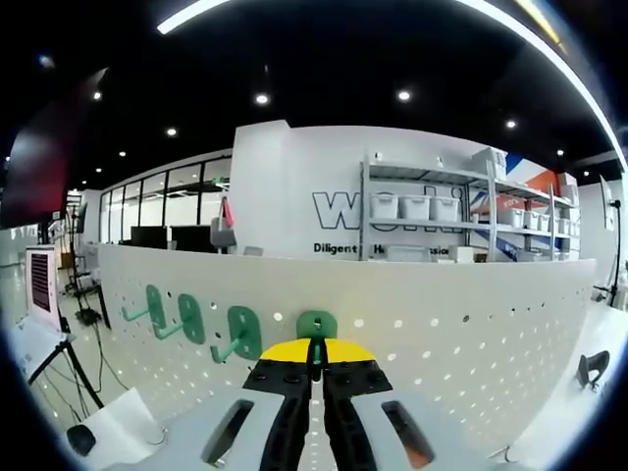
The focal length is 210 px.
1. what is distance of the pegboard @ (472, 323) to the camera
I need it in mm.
108 mm, roughly.
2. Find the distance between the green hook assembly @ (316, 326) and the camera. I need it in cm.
The depth is 11.9 cm.
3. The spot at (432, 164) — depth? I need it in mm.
2316 mm.
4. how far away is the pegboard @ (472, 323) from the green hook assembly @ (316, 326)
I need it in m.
Roughly 0.110 m.
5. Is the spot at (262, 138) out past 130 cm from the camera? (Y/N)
Y
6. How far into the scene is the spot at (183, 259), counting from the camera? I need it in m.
0.135 m or so.
